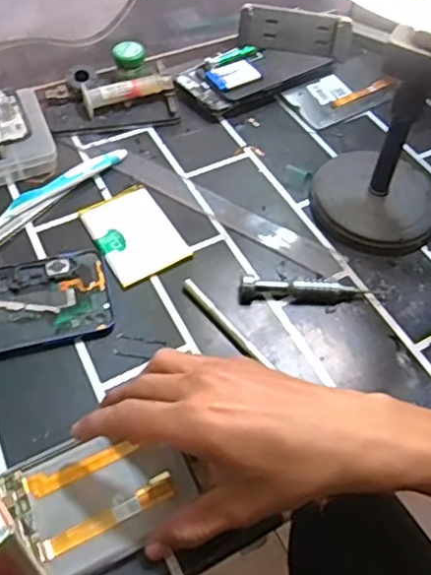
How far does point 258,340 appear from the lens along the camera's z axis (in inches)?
18.17

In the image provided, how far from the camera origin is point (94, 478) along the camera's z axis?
1.291 ft

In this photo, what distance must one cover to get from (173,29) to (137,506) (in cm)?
47.9

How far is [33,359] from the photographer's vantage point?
439 mm

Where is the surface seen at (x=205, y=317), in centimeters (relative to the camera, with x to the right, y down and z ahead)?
(-0.8, 1.9, 46.4)

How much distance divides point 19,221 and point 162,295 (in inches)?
5.40

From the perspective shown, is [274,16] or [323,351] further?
[323,351]

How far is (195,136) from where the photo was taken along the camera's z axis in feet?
1.880

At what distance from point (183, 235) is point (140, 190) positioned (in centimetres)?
6.2

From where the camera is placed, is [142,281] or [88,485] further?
[142,281]

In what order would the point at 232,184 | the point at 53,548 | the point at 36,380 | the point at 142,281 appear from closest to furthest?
the point at 53,548
the point at 36,380
the point at 142,281
the point at 232,184

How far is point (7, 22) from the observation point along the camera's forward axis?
0.512m

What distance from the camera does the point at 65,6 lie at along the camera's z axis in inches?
20.62

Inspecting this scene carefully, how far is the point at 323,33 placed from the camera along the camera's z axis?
398 millimetres

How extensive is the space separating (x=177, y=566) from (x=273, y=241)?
0.238 metres

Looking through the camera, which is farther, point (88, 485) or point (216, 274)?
point (216, 274)

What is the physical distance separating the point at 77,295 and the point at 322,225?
0.207 metres

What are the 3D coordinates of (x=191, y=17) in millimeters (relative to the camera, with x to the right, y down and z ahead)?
(-27, -301, 639)

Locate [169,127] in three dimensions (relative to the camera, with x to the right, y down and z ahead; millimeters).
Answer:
(-45, -156, 577)

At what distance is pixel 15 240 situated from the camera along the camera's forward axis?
492mm

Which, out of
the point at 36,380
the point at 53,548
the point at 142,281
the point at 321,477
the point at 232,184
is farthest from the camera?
the point at 232,184

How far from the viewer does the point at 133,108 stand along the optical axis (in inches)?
22.82

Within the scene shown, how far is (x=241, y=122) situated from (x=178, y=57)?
0.107m
